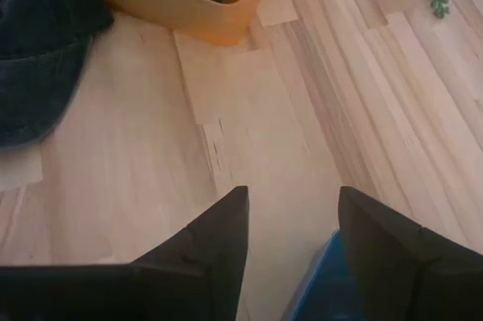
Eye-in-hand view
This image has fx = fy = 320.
Which side of the frame, left or right, is free of the grey hat at x=13, y=60?

right

Would the horizontal pixel coordinate of the centre be larger than that of the grey hat at x=13, y=60?

yes

